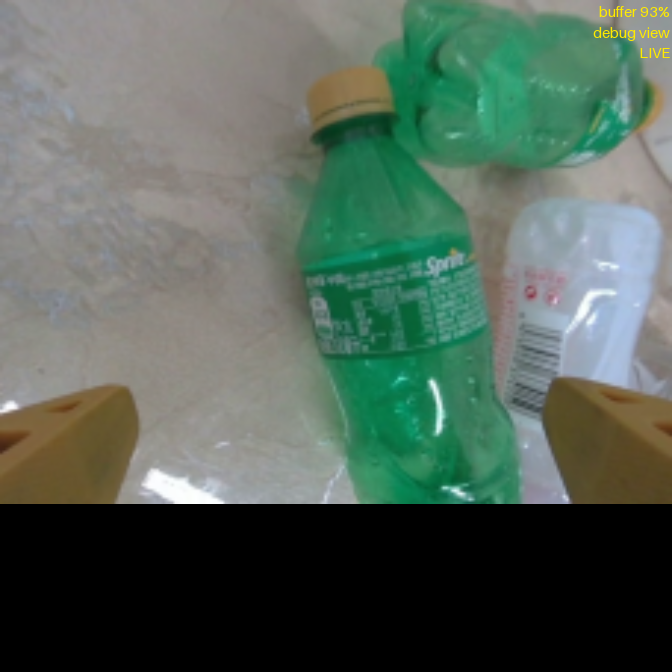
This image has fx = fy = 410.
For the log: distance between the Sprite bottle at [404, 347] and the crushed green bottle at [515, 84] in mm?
~98 millimeters
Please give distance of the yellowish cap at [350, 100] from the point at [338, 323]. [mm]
~73 millimeters
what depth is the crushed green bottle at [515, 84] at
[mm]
~141 millimeters
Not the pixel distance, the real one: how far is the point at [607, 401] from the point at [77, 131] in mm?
~174 millimeters
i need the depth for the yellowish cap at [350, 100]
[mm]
~134 millimeters
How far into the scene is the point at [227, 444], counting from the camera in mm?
~158 millimeters
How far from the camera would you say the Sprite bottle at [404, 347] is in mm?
~125 millimeters
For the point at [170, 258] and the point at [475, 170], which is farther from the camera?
The point at [475, 170]
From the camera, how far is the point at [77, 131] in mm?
~146 millimeters
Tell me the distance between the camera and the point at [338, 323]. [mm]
~131 millimeters
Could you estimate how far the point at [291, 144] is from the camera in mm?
~172 millimeters
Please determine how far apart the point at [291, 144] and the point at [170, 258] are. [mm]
~67 millimeters
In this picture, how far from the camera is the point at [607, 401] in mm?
~75 millimeters
